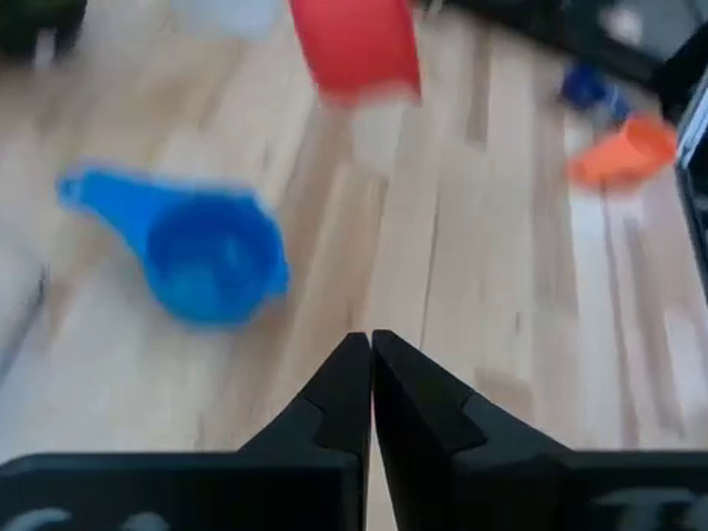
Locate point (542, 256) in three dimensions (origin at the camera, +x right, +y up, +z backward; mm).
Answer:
(160, 8, -434)

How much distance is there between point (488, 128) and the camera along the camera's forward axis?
0.499 m

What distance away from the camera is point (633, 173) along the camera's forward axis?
522mm

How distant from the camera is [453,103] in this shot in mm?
502

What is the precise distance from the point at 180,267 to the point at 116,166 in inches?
3.70

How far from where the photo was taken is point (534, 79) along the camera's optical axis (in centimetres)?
57.3

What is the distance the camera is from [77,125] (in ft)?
1.129

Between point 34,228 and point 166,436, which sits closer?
point 166,436

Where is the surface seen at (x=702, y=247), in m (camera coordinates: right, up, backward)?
(0.346, 0.018, -0.515)

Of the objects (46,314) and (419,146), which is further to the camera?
(419,146)

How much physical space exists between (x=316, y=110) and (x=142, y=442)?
11.84 inches

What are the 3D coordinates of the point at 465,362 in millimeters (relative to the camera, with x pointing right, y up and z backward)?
(77, -68, -354)

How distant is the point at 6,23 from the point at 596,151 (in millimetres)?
508

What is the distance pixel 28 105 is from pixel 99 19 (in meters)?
0.114

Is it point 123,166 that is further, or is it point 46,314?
point 123,166

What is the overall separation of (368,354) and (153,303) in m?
0.243

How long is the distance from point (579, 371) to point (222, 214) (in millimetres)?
286

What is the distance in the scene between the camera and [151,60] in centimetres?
39.9

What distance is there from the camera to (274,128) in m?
0.407

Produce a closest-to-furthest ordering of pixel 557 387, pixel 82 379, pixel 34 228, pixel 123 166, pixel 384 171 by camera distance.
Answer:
pixel 82 379, pixel 34 228, pixel 123 166, pixel 557 387, pixel 384 171

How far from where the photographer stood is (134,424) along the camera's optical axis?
0.863 ft

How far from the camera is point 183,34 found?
42.6 cm

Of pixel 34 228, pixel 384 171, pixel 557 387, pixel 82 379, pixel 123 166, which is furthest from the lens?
pixel 384 171
